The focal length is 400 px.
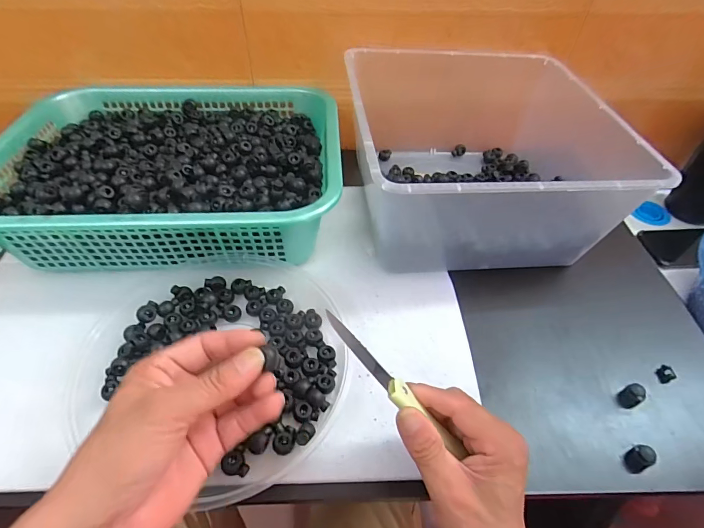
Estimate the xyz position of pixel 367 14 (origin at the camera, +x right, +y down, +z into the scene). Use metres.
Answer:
(0.020, -0.325, 0.523)

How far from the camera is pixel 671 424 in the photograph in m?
0.36

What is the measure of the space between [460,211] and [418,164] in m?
0.23

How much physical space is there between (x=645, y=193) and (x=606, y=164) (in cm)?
9.3

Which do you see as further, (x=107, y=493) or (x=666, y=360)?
(x=666, y=360)

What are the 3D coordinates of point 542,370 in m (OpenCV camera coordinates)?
(0.191, 0.107, 0.401)

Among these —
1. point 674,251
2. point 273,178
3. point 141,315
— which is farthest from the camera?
point 674,251

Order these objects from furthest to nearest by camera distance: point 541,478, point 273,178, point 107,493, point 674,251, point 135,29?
point 674,251, point 135,29, point 273,178, point 541,478, point 107,493

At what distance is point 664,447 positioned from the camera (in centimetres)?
34.9

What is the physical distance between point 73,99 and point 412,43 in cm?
45.7

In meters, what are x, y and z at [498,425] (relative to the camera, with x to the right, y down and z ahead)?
(0.099, 0.109, 0.270)

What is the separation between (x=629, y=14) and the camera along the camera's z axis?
586 millimetres

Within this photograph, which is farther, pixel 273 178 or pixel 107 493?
pixel 273 178

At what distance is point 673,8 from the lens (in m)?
0.56

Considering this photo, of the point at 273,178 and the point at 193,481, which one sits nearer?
the point at 193,481

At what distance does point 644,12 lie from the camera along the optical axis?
579 mm

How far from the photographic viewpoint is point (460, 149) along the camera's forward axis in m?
0.62

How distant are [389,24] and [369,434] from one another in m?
0.50

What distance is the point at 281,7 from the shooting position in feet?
1.67

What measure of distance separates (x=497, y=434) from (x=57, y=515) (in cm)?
25.2

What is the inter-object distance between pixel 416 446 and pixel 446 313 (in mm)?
176

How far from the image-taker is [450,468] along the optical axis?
0.859 feet

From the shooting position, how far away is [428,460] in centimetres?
26.5
